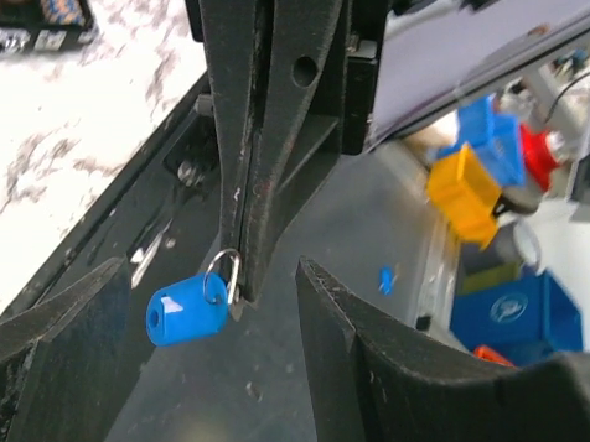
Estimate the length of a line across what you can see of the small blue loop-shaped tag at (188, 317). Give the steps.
True size ≈ 2.0 cm
Opposite edges: (180, 282), (193, 339)
Size in the image = √((193 − 180)² + (339 − 282)²) = 58 px
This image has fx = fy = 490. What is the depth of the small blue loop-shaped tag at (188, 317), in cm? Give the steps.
Distance = focal length × true size / size in the image = 490 × 2.0 / 58 = 16.9 cm
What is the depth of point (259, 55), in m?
0.162
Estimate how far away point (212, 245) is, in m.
0.597
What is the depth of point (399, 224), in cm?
87.9
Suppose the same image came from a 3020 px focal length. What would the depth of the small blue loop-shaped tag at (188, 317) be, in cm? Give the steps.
Distance = focal length × true size / size in the image = 3020 × 2.0 / 58 = 104.1 cm
